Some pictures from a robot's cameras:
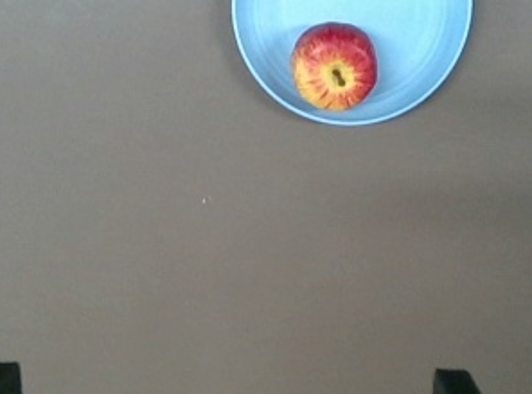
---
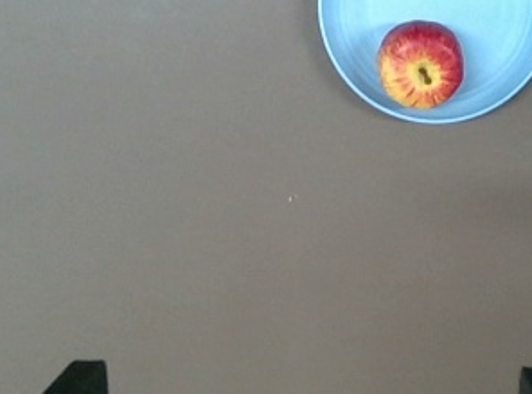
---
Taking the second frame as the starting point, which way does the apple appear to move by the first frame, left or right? Left
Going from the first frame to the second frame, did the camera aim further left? Yes
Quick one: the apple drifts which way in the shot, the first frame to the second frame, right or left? Right
